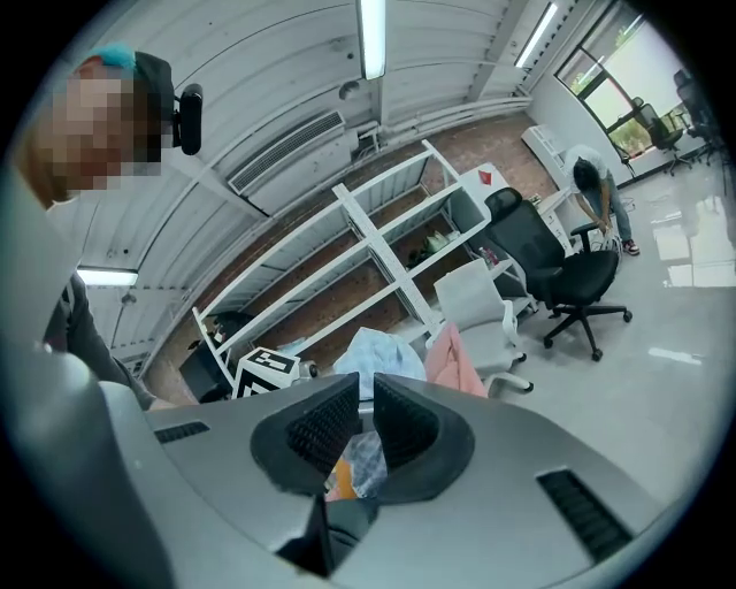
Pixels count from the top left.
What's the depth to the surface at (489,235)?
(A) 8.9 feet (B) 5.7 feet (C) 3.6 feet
C
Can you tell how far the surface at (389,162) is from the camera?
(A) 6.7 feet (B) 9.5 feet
A
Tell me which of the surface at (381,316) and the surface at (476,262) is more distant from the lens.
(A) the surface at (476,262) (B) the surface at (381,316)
B
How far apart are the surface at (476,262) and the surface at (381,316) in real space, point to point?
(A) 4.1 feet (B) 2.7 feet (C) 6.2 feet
A
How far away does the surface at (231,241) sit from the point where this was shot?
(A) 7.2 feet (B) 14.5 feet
A
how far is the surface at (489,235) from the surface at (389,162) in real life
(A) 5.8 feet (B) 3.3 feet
A
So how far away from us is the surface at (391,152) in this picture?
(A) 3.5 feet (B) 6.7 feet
B
